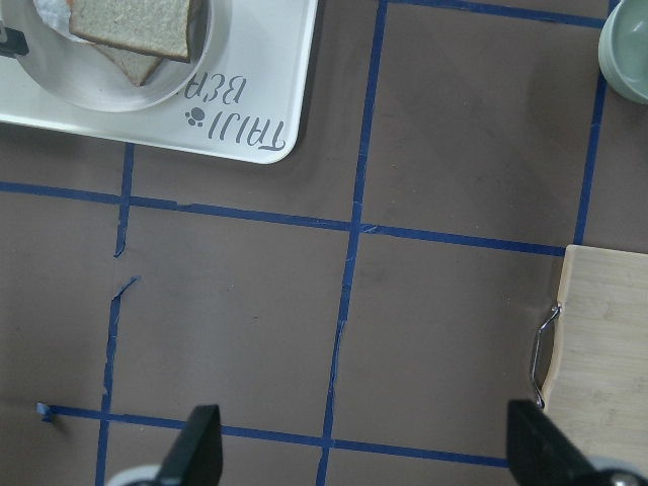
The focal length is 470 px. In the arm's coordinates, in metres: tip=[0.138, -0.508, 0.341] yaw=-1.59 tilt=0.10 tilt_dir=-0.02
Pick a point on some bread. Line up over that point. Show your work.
Bread: pixel (152, 27)
Spot straight below the gripper: (339, 292)
Error right in the image ≈ -0.170 m
Error up in the image ≈ 0.259 m
Image right, in the arm's axes = (cos(yaw), sin(yaw)) = (cos(-1.59), sin(-1.59)) = (-0.019, -1.000)
Image up, in the arm's axes = (-sin(yaw), cos(yaw)) = (1.000, -0.019)
Move = error right × image right + error up × image up = -0.170 × (-0.019, -1.000) + 0.259 × (1.000, -0.019) = (0.262, 0.165) m
Goal = tip + move = (0.138, -0.508) + (0.262, 0.165) = (0.400, -0.343) m
Distance to move = √(0.262² + 0.165²) = 0.310 m
Already lined up (within 0.02 m)? 0.310 ≥ 0.02, so no
